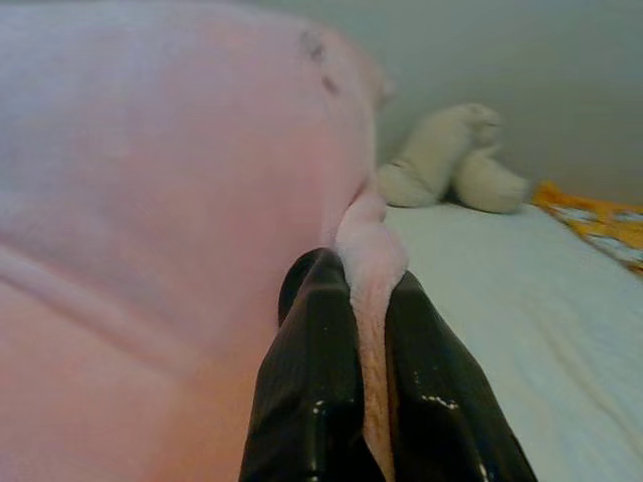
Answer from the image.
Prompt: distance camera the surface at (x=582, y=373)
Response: 47.5 cm

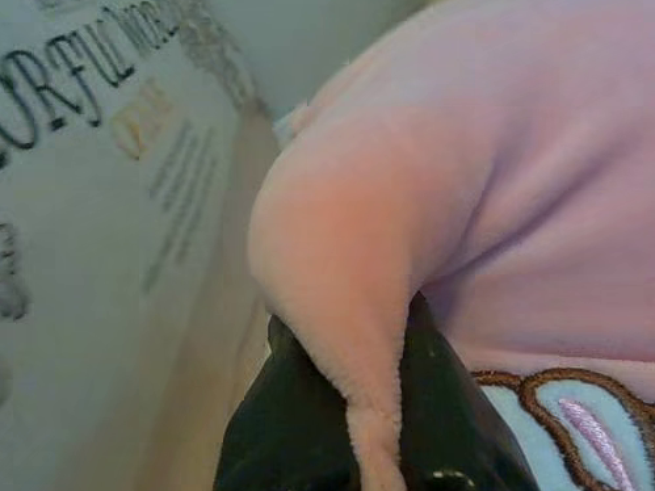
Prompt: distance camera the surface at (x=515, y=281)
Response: 9.9 cm

